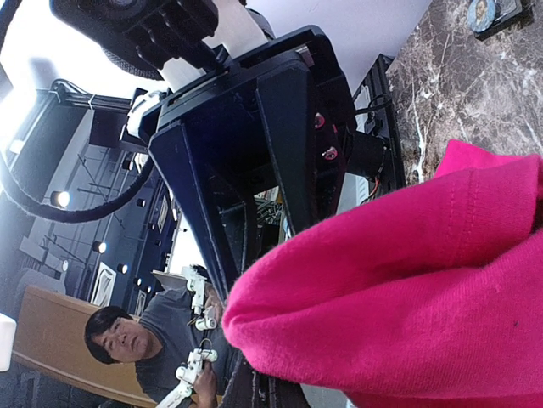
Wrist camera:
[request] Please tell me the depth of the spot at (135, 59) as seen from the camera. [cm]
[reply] 8cm
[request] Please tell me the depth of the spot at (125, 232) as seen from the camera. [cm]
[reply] 427cm
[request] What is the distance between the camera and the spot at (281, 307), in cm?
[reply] 7cm
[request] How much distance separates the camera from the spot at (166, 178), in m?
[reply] 0.11m
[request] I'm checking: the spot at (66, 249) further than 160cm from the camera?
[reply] Yep
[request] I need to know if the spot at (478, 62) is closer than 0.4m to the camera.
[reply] Yep
